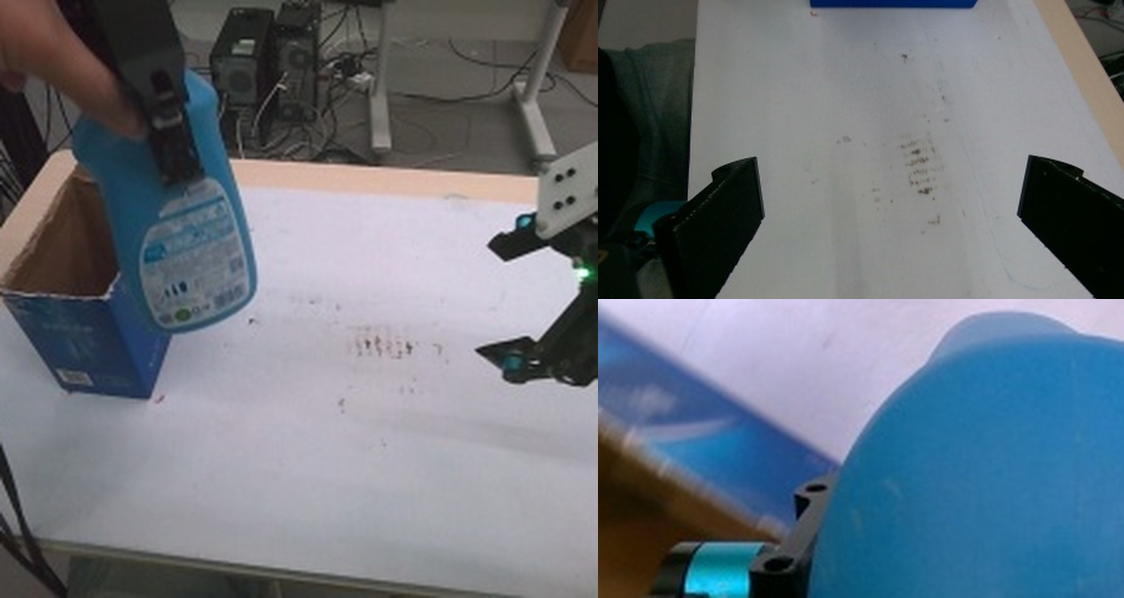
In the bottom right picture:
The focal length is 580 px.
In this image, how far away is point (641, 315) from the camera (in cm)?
40.0

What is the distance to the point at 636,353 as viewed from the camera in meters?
0.360

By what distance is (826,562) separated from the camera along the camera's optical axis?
0.077m

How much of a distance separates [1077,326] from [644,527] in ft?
1.023

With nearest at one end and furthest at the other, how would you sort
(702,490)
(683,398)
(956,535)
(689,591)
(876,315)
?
(956,535) < (689,591) < (702,490) < (683,398) < (876,315)

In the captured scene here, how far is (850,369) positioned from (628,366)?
0.132 m

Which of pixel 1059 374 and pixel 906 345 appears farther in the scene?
pixel 906 345

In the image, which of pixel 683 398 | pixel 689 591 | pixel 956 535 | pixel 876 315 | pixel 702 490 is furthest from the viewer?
pixel 876 315

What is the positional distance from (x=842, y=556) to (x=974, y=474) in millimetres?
20

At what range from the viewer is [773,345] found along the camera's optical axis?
0.395 metres

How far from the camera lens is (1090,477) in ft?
0.215

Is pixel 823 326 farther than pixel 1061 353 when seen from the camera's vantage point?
Yes

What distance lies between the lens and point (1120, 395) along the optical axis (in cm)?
7.1

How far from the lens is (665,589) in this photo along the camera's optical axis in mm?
90

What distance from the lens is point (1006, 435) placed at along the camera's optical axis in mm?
70

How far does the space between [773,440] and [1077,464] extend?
0.312 meters

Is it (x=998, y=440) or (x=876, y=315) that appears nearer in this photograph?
(x=998, y=440)

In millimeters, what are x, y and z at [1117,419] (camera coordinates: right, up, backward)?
(32, 4, -69)

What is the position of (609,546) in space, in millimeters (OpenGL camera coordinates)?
(-142, -57, -355)

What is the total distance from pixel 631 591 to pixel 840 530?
28.1 cm

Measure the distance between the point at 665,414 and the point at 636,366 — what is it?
61 mm

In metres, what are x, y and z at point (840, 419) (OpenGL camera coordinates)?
(-0.012, 0.019, -0.399)

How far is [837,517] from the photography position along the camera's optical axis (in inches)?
3.09
